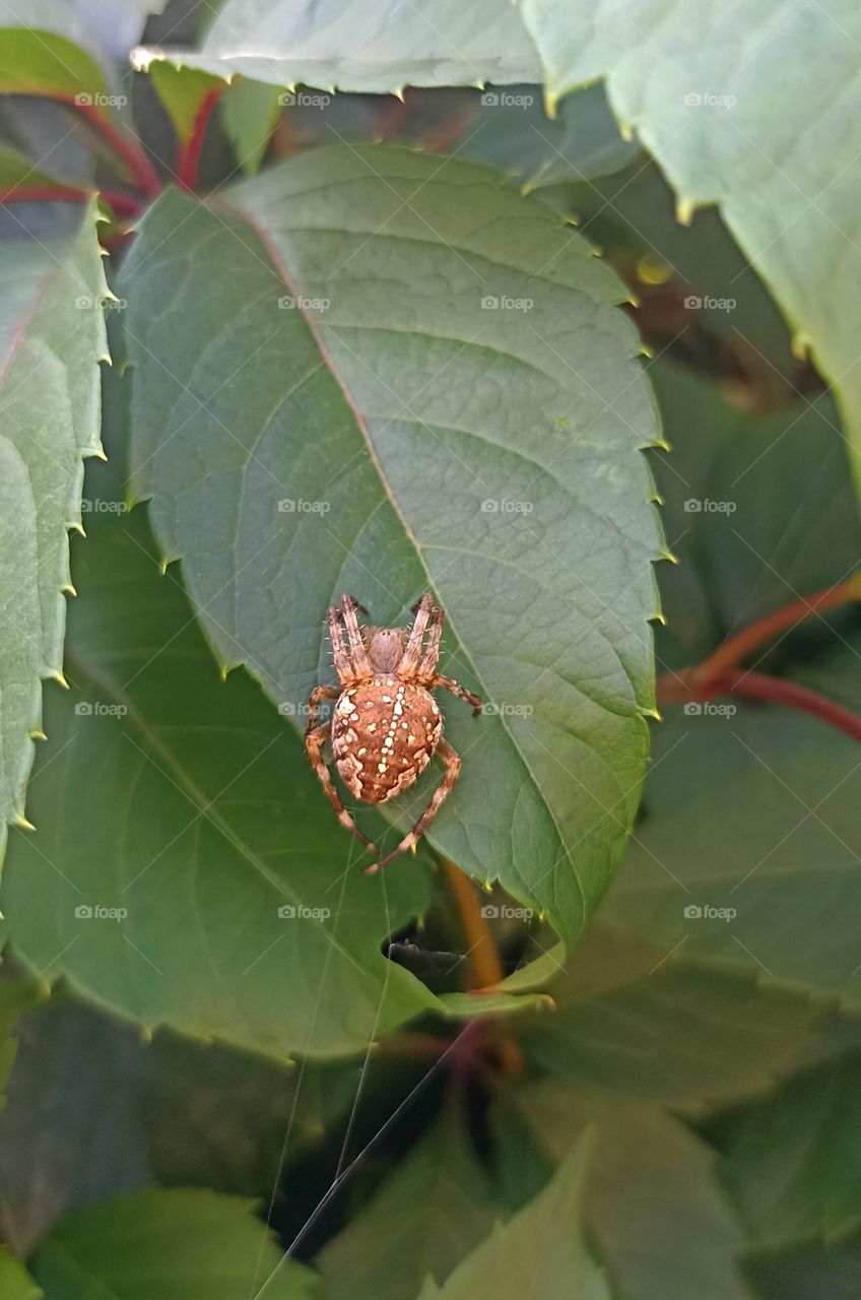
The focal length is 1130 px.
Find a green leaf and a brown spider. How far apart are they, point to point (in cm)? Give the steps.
Green leaf: at (416, 472), depth ≈ 8.5 cm
Brown spider: at (383, 713), depth ≈ 10.1 cm
Gap across the image ≈ 1.9 cm
Depth gap = 10.1 - 8.5 = 1.6 cm
Distance = √(gap across the image² + depth gap²) = √(1.9² + 1.6²) = 2.5 cm
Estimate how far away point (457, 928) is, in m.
0.108
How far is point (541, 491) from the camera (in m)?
0.084
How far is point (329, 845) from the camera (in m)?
0.105
